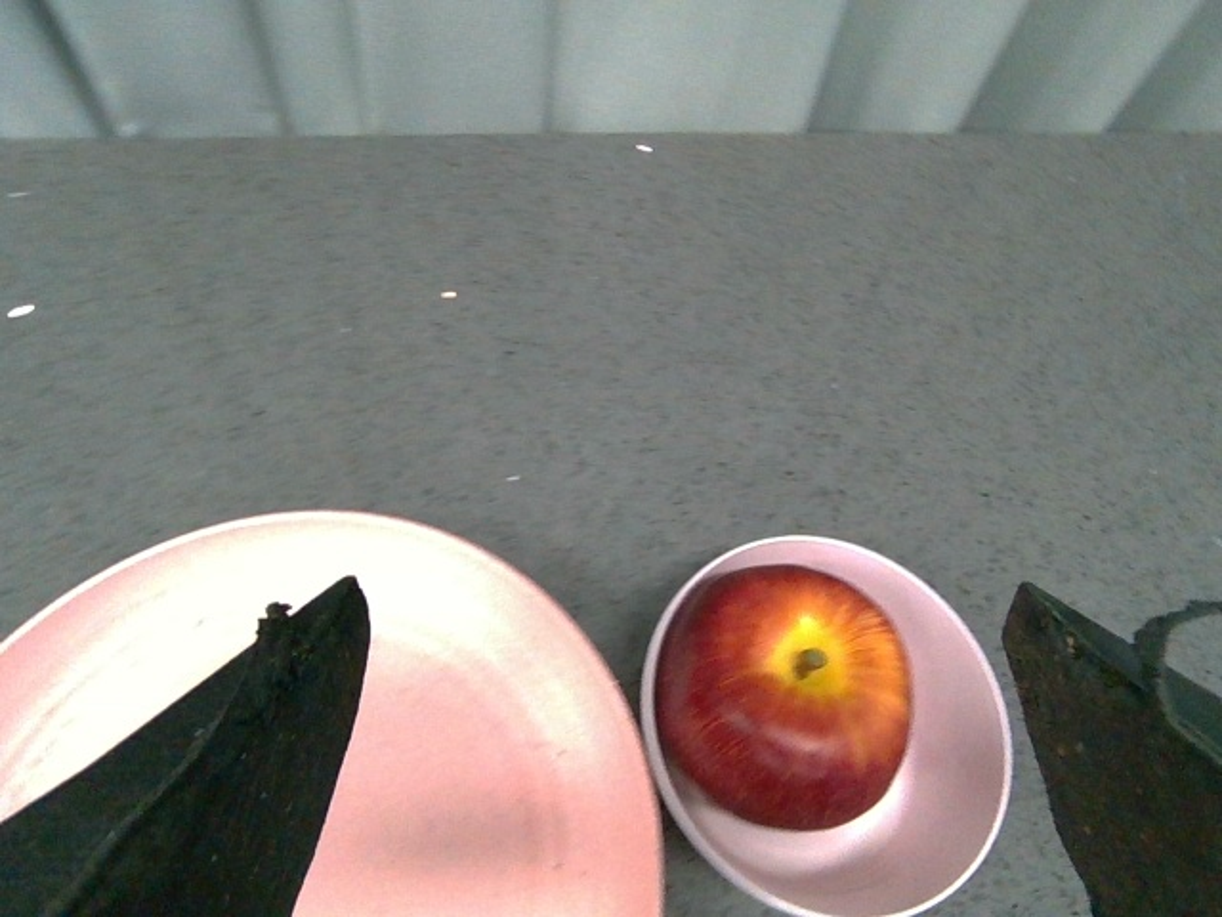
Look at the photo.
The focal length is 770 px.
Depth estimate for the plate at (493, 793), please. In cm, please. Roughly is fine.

Around 25 centimeters

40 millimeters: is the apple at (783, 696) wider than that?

Yes

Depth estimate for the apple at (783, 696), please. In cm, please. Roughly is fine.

Around 22 centimeters

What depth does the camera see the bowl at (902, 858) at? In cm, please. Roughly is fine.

Around 24 centimeters

